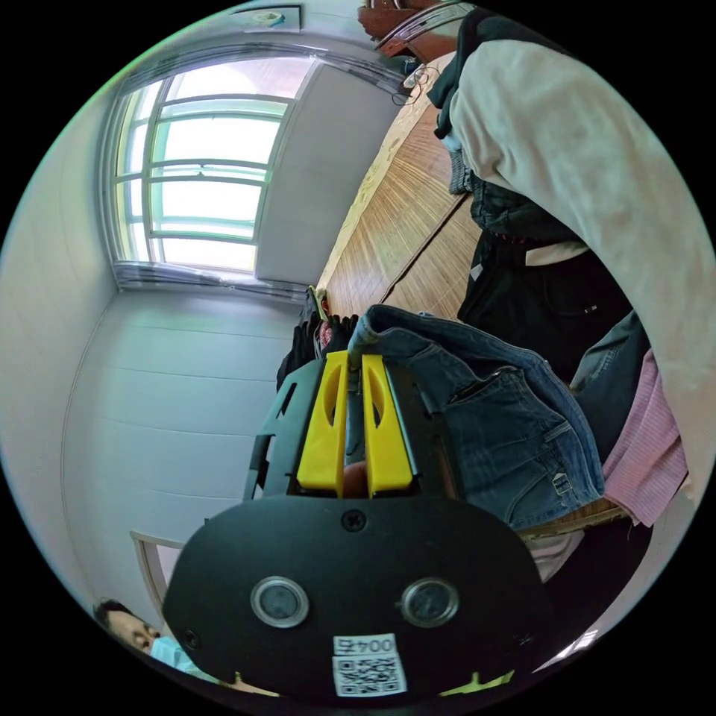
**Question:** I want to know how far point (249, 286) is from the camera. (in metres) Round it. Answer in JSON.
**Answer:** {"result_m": 2.49}

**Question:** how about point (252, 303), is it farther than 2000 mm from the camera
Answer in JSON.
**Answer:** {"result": true}

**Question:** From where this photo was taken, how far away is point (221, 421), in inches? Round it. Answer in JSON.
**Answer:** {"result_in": 73}

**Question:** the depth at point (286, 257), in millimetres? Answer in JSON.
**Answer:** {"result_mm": 2275}

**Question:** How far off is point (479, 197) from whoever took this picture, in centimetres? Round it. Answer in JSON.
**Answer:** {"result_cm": 28}

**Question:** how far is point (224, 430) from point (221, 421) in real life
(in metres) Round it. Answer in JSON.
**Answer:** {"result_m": 0.10}

